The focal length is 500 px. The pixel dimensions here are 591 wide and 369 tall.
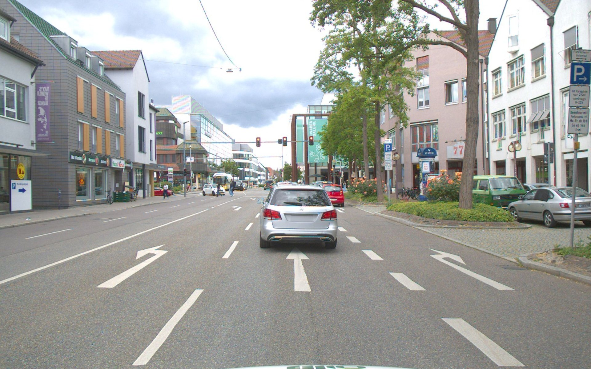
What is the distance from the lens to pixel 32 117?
27179 millimetres

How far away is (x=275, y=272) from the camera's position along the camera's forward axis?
8.50 meters

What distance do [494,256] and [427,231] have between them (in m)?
5.43

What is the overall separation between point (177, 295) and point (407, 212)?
16.0 metres

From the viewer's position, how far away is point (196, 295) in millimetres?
6913

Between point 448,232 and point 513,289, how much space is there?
8.74m

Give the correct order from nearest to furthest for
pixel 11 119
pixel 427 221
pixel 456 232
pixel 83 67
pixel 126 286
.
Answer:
pixel 126 286, pixel 456 232, pixel 427 221, pixel 11 119, pixel 83 67

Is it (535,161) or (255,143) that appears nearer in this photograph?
(535,161)

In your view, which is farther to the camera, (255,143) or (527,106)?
(255,143)

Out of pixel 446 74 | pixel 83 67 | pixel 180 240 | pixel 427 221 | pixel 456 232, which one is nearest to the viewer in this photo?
pixel 180 240

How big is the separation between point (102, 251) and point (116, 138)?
31.7m

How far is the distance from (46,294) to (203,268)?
275 cm

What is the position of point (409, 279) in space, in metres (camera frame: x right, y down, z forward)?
(1.77, 1.52, 8.05)

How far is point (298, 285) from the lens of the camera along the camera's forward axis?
7552 mm

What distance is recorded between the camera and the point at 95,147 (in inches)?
1425

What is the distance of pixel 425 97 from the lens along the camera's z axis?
183ft

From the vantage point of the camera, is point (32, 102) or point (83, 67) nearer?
point (32, 102)

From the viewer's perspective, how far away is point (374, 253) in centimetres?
1117

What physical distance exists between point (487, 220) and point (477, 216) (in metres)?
0.38

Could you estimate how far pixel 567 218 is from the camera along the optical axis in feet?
57.4

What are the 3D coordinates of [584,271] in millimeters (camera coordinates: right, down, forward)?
(4705, 1427, 8217)

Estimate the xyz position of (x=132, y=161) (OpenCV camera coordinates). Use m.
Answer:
(-15.41, -1.78, 45.62)

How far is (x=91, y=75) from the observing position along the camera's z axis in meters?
35.2
